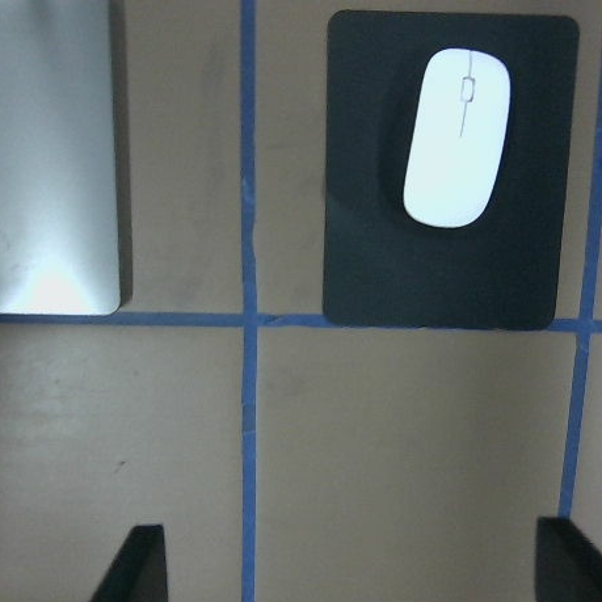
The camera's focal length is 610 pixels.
In the pointing direction, the distance still to close between the jaws and the mouse is 24.4 cm.
The lateral move that lines the hand up with the mouse is 9.1 cm right.
